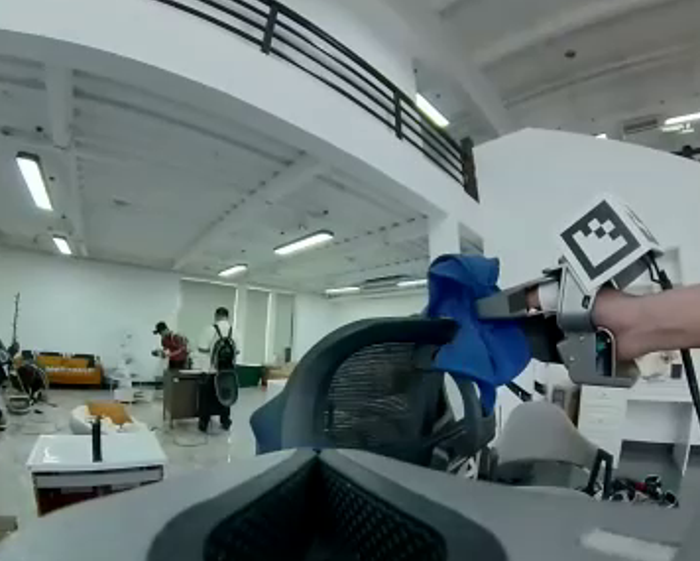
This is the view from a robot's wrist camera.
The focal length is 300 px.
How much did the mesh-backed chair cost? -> Can't tell from the photo
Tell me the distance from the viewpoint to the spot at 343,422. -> Close to 29.7 centimeters.
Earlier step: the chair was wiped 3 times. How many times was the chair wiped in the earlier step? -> The chair was wiped 3 times.
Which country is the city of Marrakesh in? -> Morocco
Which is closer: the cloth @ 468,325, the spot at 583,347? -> The spot at 583,347.
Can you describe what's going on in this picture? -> In a large white room with a railed upper level, an arm wearing a gripper device holds a blue cloth by a dark mesh-backed chair, while people stand in the background.
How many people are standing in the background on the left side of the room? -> Two
